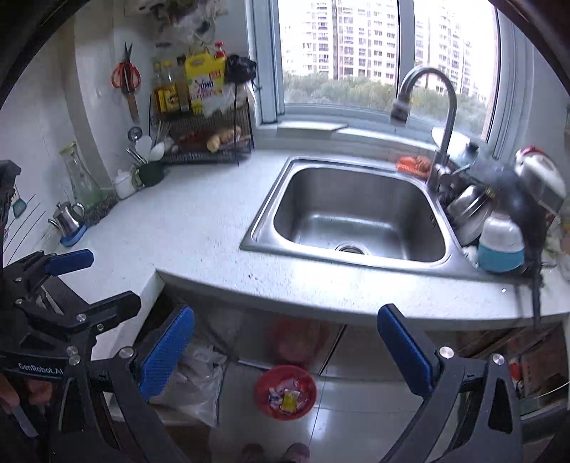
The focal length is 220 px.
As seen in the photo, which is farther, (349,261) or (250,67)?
(250,67)

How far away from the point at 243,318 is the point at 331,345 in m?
0.221

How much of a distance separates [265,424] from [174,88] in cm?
133.0

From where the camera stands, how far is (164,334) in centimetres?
7.8

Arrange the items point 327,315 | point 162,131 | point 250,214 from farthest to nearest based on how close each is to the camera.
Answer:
1. point 162,131
2. point 250,214
3. point 327,315

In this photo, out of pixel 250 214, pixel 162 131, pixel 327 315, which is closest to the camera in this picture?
pixel 327 315

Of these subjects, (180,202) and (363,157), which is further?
(363,157)

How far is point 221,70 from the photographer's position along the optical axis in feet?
1.541

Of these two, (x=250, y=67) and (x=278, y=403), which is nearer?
(x=250, y=67)

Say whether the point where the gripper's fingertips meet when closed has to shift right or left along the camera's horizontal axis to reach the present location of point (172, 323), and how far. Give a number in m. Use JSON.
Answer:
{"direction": "left", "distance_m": 0.054}

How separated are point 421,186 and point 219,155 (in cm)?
61.5

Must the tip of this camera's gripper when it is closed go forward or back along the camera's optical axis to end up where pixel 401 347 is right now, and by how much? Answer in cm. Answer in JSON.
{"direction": "back", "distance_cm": 4.8}

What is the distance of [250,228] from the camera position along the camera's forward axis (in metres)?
0.415

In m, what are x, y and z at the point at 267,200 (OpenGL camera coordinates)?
(-0.044, 0.095, -0.484)

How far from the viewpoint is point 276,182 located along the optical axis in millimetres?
539

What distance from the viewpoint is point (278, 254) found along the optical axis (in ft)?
1.220

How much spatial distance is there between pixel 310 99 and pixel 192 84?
40.9cm

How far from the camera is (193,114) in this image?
58.3 centimetres

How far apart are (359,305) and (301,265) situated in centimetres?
11.2

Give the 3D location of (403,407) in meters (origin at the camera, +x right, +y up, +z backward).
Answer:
(0.529, -0.750, -0.671)

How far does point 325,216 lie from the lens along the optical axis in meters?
0.707

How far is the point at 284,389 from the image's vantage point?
74.1 centimetres

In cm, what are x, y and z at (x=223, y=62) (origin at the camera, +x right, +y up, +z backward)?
(-18.4, 52.7, -45.5)

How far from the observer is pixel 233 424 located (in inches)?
26.76

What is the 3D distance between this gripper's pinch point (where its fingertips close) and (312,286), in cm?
20.0

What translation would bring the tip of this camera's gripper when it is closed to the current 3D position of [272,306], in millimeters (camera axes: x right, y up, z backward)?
(-23, -62, -201)

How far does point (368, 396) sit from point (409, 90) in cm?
108.5
